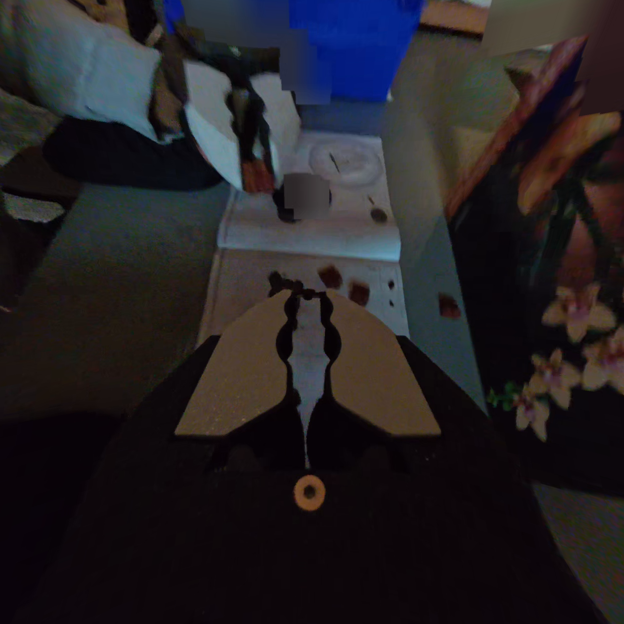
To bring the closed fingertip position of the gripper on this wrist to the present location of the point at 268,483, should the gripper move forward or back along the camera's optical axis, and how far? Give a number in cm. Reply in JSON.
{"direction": "back", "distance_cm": 9.3}

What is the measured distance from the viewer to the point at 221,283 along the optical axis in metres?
0.233

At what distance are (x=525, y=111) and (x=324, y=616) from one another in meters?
0.295

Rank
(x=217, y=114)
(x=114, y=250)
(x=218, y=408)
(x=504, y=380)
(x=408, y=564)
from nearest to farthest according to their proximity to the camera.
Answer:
(x=408, y=564), (x=218, y=408), (x=217, y=114), (x=504, y=380), (x=114, y=250)

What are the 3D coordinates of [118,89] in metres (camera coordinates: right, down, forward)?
(-0.178, -0.204, 0.240)

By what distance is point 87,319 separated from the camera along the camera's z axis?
0.208 m

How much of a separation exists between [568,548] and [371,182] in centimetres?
35.3

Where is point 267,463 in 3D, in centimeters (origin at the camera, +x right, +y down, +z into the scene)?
(-3.0, 10.3, 17.8)

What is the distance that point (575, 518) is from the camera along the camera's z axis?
0.183 metres

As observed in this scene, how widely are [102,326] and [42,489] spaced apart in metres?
0.108

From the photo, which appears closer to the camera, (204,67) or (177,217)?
(204,67)

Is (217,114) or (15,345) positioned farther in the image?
(15,345)

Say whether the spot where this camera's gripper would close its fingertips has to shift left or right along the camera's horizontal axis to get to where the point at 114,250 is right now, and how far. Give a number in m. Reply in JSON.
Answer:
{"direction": "left", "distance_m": 0.177}

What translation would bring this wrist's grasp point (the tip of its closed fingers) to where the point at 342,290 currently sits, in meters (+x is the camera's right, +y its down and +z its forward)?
(0.030, -0.010, 0.098)

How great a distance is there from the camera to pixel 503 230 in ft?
0.677

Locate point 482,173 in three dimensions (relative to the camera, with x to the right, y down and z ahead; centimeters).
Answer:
(15.5, -12.6, 23.9)

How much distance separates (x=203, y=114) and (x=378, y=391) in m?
0.177

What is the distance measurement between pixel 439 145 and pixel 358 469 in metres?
0.423

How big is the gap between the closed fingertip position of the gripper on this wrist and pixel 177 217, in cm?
19.4

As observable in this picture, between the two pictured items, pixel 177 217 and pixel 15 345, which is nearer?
pixel 15 345

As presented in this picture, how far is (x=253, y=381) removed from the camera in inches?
3.02

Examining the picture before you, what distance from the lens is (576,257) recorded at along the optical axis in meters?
0.149

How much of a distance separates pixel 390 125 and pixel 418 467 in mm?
426

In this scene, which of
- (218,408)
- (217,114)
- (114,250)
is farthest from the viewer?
(114,250)

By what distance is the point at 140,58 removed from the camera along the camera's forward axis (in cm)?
23.3

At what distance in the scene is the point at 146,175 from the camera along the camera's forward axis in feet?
0.867

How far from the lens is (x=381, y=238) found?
26.0cm
